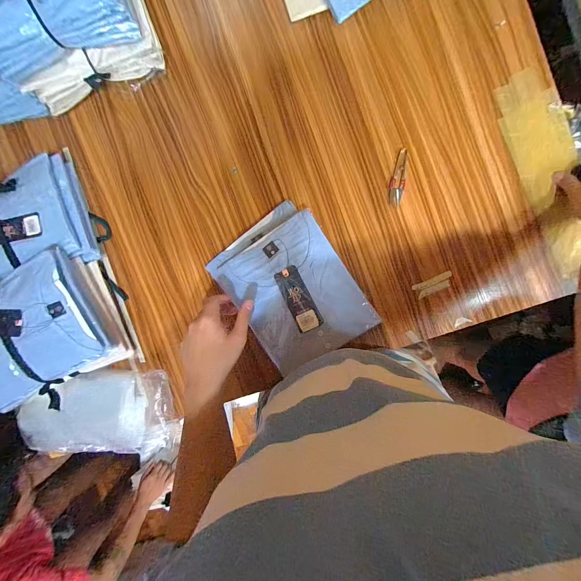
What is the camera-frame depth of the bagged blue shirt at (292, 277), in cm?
52.5
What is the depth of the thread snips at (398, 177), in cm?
52.5
